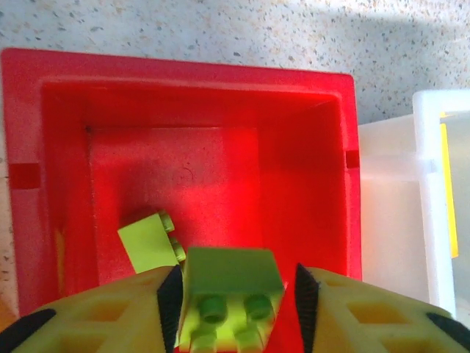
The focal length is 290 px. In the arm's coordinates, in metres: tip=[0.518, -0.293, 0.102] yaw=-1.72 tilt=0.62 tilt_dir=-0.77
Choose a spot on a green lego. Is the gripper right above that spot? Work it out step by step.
Green lego: pixel (233, 288)
Where the gripper would land: (238, 281)
Offset right in the picture ≈ -0.003 m
Offset up in the picture ≈ 0.001 m
Picture right, in the arm's axes = (cos(yaw), sin(yaw)) = (cos(-1.72), sin(-1.72)) = (-0.149, -0.989)
Picture up, in the arm's axes = (-sin(yaw), cos(yaw)) = (0.989, -0.149)
Move = offset right * picture right + offset up * picture up = -0.003 * (-0.149, -0.989) + 0.001 * (0.989, -0.149) = (0.001, 0.003) m
Goal = tip + move = (0.518, -0.293) + (0.001, 0.003) = (0.519, -0.290) m
Length of the move = sqrt(0.001^2 + 0.003^2) = 0.003 m
Lined up (within 0.02 m)? 0.003 < 0.02, so yes
